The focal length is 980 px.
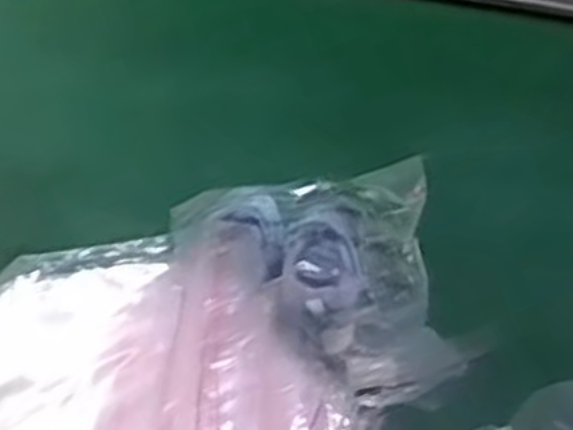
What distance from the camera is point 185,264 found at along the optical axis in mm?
544

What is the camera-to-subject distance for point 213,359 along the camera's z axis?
45.0 centimetres

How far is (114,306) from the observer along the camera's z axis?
52.6 centimetres

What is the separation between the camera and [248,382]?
1.433ft

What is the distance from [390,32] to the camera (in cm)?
114.1

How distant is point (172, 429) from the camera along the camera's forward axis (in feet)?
1.42

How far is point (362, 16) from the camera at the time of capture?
115.6 cm

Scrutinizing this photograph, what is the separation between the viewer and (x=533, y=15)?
114.0 centimetres

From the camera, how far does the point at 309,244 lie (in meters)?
0.74
